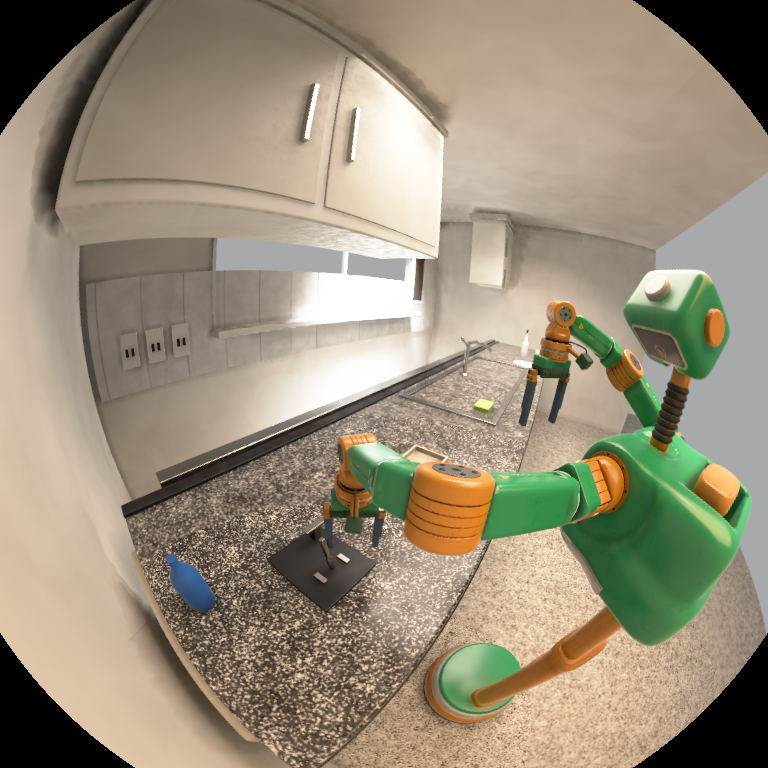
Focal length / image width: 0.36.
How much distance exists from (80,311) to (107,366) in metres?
0.38

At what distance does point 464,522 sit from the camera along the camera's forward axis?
188mm

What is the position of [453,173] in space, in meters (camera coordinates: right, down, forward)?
(0.654, -1.982, 2.012)

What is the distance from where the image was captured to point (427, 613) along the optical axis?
1.280 feet

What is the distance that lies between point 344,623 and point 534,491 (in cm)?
42.0

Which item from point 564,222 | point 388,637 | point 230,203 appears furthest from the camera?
point 564,222

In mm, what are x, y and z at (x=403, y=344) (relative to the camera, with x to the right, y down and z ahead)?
(272, -551, 3816)

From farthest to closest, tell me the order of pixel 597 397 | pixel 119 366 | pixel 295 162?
pixel 597 397 > pixel 119 366 > pixel 295 162

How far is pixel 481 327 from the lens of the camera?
12.995 feet

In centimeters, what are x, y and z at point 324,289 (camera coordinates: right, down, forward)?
(-54.2, -86.0, 237.2)

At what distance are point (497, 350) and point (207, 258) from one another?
295.6cm

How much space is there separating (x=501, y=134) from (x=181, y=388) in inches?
109.71

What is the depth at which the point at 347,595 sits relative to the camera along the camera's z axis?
0.42 metres

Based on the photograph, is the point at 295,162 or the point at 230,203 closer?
the point at 230,203

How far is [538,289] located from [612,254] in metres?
1.27

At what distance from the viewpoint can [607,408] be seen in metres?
3.05

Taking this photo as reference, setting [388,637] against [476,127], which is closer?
[388,637]

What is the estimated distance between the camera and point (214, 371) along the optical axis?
1.72 m

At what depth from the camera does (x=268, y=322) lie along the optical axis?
1.93 metres

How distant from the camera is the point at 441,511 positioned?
19.2 cm

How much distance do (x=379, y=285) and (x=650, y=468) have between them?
3.07m

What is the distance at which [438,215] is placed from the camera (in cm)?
140.7

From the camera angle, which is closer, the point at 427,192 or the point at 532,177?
the point at 427,192
